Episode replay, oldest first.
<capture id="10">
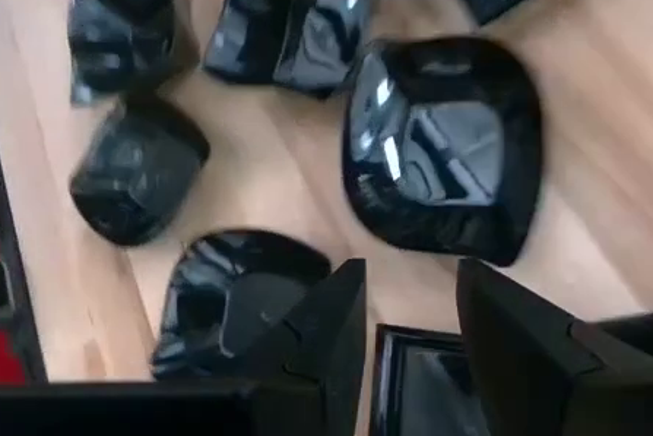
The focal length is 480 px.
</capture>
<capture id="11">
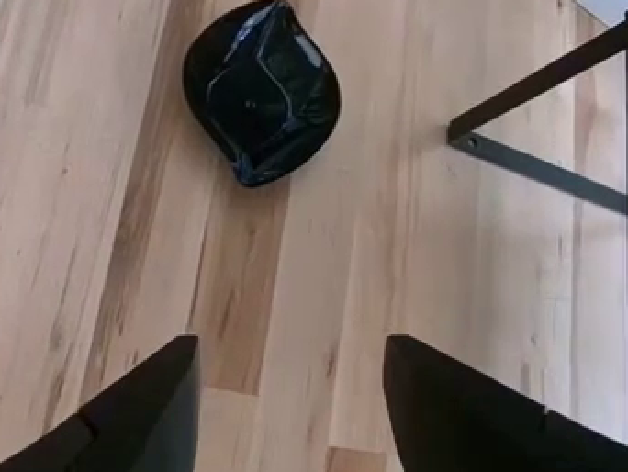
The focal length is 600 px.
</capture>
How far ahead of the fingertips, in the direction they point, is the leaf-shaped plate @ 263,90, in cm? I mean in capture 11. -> Roughly 22.3 centimeters
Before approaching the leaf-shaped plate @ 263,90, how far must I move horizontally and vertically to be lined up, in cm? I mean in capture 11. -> 0.1 centimeters left; 2.7 centimeters up
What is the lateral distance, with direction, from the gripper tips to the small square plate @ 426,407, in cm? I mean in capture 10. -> 1.0 centimeters right
